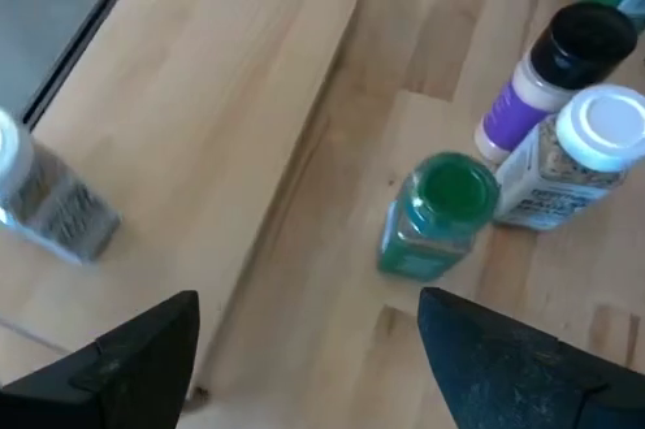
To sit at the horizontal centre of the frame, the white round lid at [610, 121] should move left.
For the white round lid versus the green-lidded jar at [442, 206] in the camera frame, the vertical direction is up.
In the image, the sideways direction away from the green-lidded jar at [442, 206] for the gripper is left.
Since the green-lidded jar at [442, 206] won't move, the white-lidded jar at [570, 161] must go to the left in the image to meet it.
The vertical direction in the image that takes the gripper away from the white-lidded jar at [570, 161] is down.
